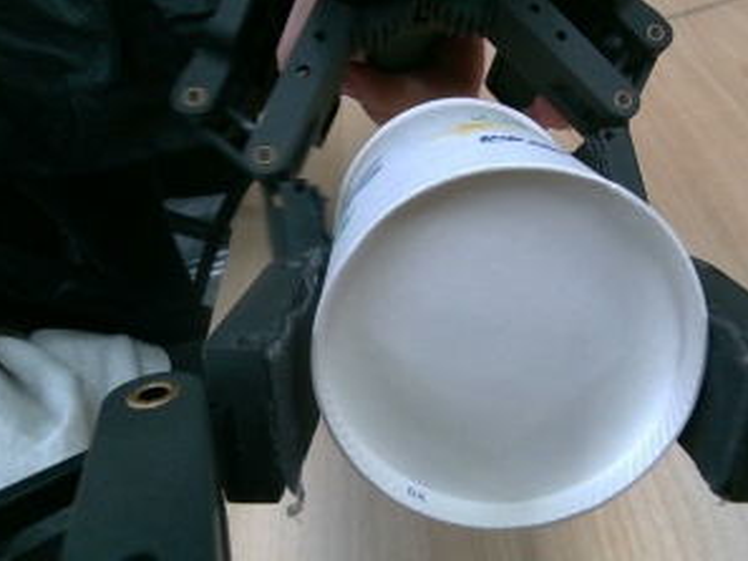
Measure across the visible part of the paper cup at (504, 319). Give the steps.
Actual size ≈ 5.3 cm
Opposite edges: (325, 285), (703, 357)
Size in pixels = √((703 - 325)² + (357 - 285)²) = 385 px
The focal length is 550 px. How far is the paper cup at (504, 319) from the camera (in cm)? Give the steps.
Distance from the camera = focal length × actual size / size in pixels = 550 × 5.3 / 385 = 7.6 cm
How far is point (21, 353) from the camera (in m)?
0.291
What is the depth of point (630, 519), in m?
0.188
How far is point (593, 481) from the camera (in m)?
0.080
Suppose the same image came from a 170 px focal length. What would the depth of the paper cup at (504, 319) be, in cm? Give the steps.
Distance from the camera = focal length × actual size / size in pixels = 170 × 5.3 / 385 = 2.3 cm
